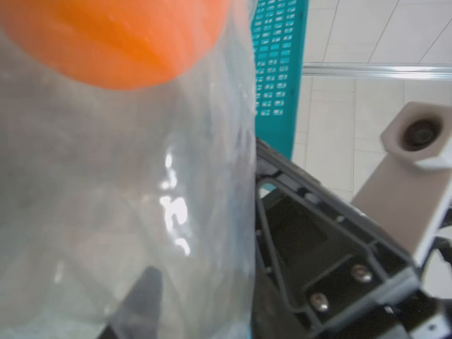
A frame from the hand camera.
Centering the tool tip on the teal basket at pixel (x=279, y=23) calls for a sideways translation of nine centimetres right.
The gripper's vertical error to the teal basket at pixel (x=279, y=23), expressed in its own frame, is seven centimetres up.
